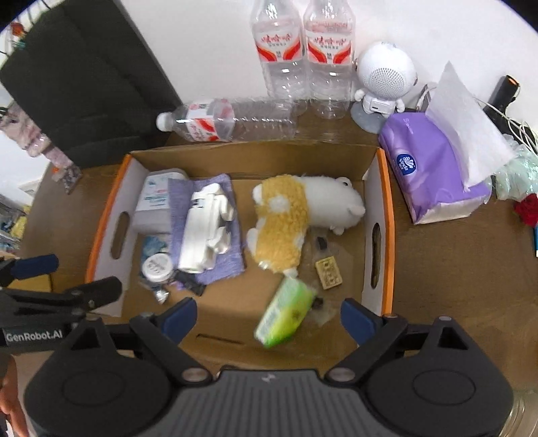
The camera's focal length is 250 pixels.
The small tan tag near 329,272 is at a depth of 0.262 m.
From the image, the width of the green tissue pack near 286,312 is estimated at 0.039 m.
